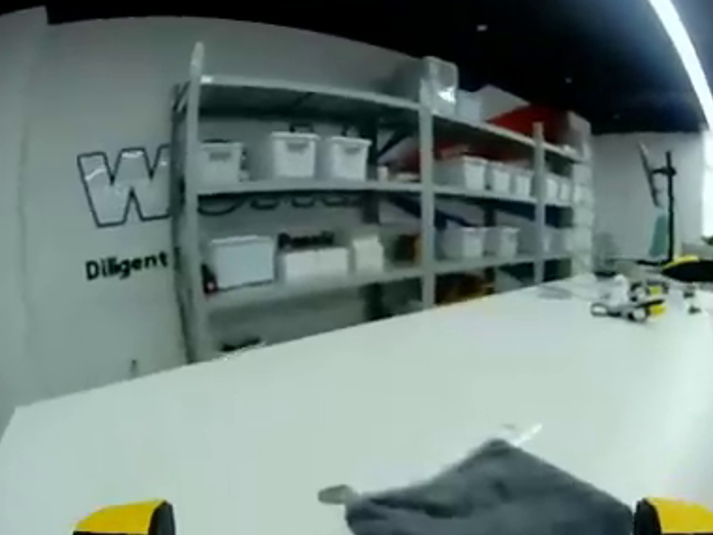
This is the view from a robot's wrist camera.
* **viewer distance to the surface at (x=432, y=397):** 0.585m
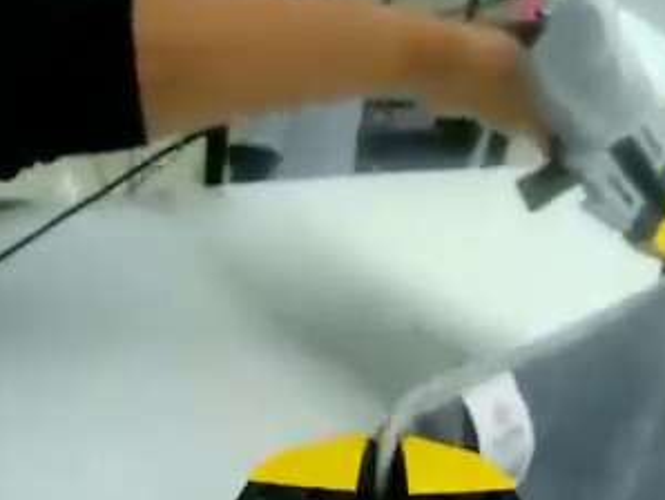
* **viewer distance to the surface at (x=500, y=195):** 0.745m
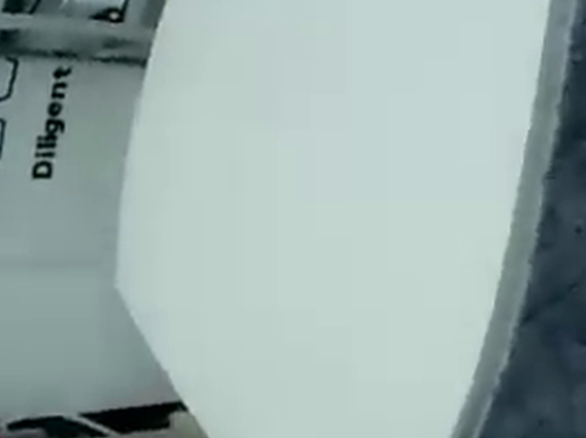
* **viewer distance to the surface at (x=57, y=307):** 2.183m
